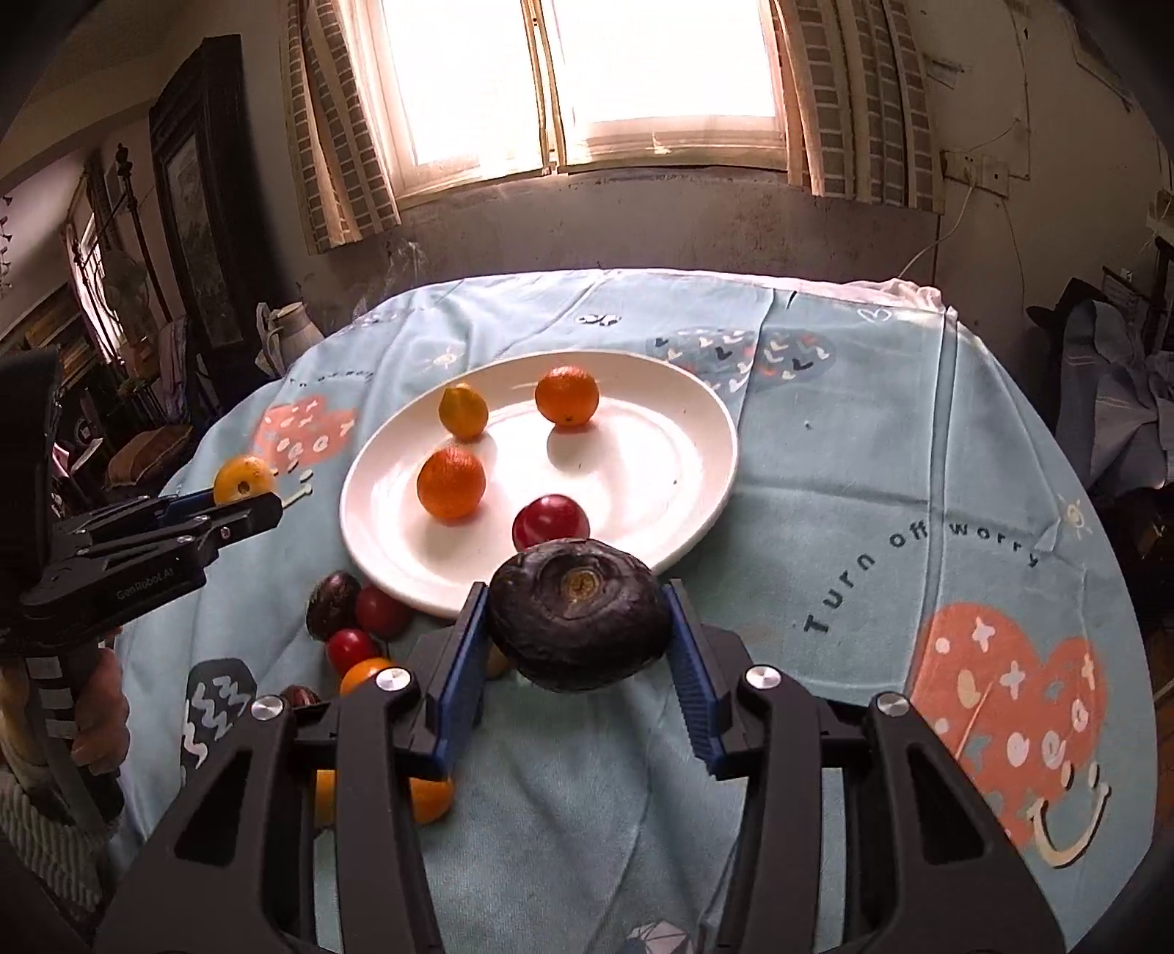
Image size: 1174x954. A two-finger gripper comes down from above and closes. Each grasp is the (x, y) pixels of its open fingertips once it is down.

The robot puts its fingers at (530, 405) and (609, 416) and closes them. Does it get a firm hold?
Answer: Yes

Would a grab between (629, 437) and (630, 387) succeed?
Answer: No

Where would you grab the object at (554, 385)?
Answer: [[525, 432], [610, 390]]

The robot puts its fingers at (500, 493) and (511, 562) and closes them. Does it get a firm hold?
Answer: No

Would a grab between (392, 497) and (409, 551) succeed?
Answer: No

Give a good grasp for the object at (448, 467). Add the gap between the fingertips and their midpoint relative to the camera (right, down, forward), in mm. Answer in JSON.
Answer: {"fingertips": [[404, 517], [510, 475]], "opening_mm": 73, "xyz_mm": [-78, 11, 276]}

